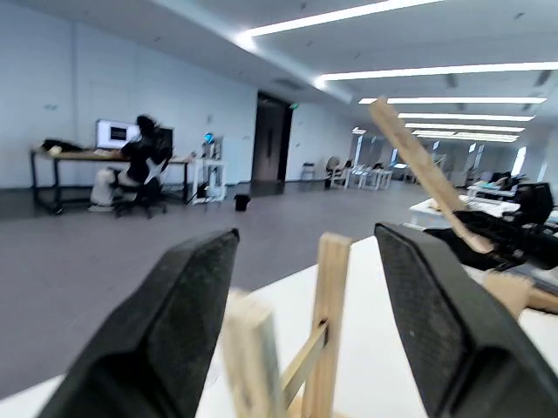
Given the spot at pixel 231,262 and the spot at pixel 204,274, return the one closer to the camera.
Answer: the spot at pixel 204,274
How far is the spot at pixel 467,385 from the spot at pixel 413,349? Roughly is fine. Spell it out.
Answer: nineteen millimetres
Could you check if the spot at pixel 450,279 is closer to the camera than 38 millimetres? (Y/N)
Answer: N
